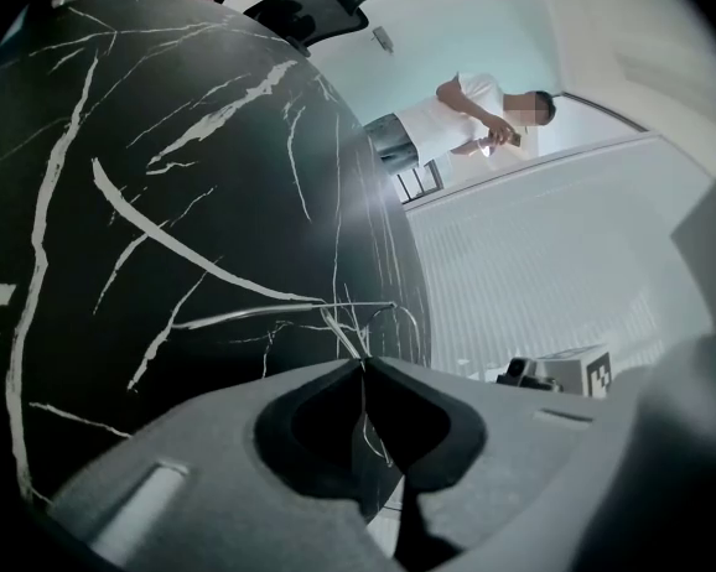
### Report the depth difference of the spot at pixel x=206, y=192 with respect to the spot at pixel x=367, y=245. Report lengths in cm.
Something like -17.8 cm.

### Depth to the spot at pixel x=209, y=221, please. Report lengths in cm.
The depth is 9.1 cm.

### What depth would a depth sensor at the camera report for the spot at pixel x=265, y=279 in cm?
Its depth is about 12.0 cm.

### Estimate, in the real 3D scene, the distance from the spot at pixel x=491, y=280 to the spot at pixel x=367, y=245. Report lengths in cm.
Roughly 49.7 cm in a straight line.

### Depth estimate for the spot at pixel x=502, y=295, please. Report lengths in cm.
The spot at pixel x=502, y=295 sits about 49.5 cm away.

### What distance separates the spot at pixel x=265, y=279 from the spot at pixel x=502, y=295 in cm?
Roughly 63.2 cm in a straight line.

